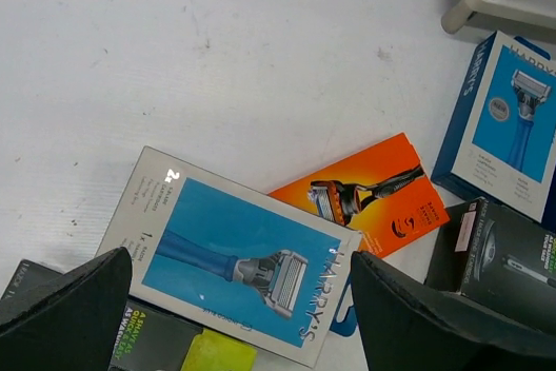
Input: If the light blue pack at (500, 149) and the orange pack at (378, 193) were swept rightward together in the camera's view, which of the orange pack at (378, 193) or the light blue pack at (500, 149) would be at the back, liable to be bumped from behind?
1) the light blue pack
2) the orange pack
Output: 2
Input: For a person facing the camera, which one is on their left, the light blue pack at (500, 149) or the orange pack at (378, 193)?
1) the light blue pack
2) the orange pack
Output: 1
